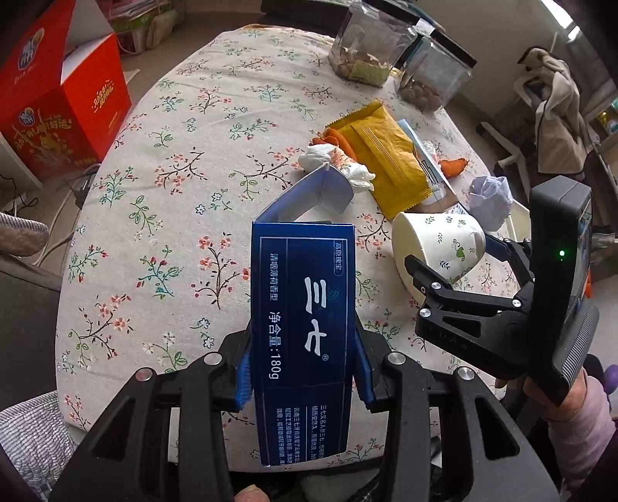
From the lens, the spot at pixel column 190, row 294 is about 16.8 cm away.
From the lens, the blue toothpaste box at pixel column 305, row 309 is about 8.5 cm away.
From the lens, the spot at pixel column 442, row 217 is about 18.6 cm away.
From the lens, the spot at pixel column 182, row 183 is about 19.1 cm away.
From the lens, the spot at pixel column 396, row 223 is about 20.0 cm away.
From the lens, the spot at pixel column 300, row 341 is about 8.4 cm away.
